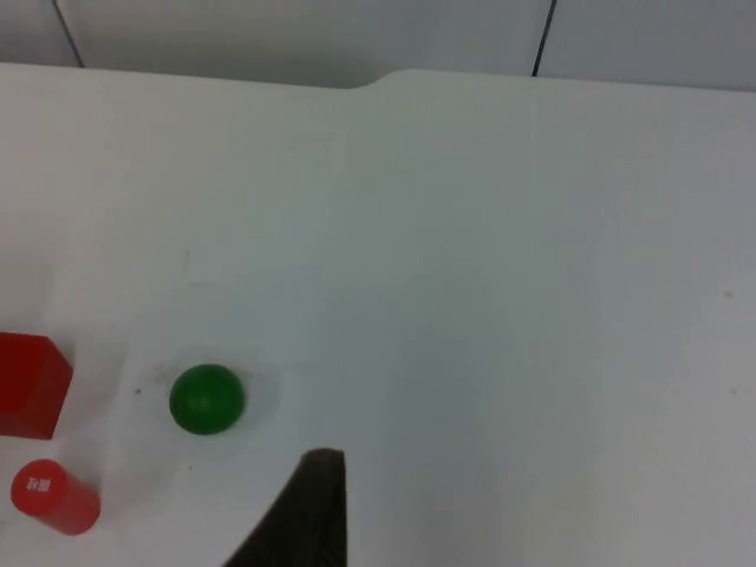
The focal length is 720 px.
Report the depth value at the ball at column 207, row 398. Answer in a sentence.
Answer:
The camera is separated from the ball at column 207, row 398 by 43.1 centimeters.
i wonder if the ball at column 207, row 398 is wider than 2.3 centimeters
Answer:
yes
